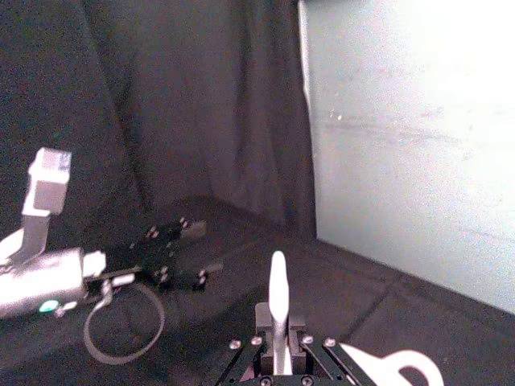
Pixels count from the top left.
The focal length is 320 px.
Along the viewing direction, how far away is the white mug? About 10.7 in
